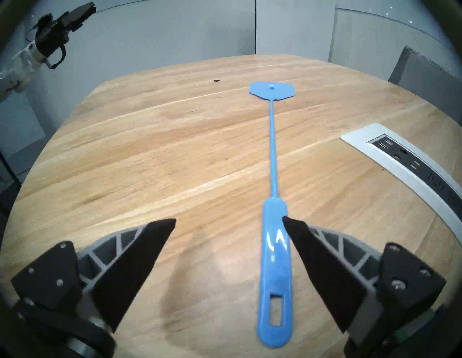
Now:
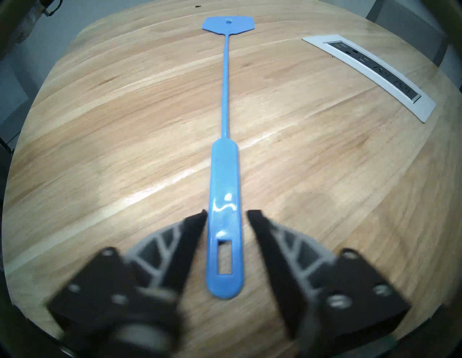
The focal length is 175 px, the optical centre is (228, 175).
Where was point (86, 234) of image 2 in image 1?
out of view
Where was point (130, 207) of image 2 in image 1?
out of view
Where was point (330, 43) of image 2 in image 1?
[374, 142]
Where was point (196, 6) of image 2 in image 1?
[215, 80]
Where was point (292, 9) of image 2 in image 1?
[317, 85]
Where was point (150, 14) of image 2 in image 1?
[164, 86]
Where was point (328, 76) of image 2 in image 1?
[385, 215]
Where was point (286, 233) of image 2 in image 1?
on the gripper
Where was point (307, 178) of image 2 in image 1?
out of view
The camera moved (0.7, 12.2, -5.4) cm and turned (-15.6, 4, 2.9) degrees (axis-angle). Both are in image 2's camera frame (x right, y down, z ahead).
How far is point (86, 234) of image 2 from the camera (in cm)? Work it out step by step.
Same point in image 1: out of view, so can't triangulate
Depth ≈ 11.3 cm
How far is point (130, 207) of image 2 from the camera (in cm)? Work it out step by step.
Same point in image 1: out of view, so can't triangulate
Depth ≈ 12.4 cm
